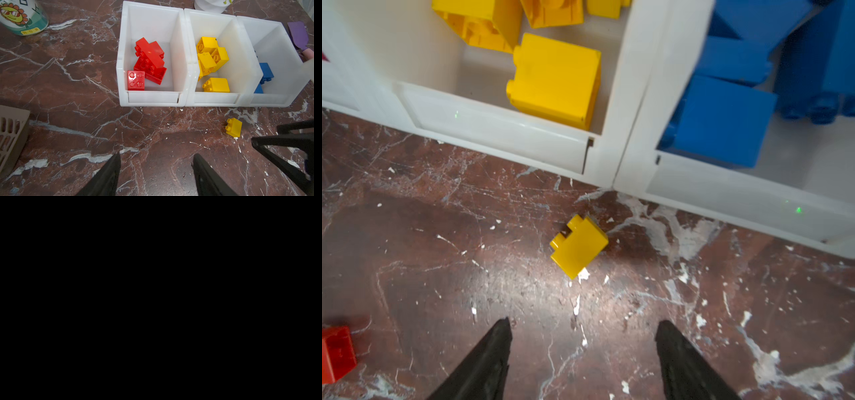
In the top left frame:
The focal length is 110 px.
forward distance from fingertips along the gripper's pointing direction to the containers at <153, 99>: 0.115 m
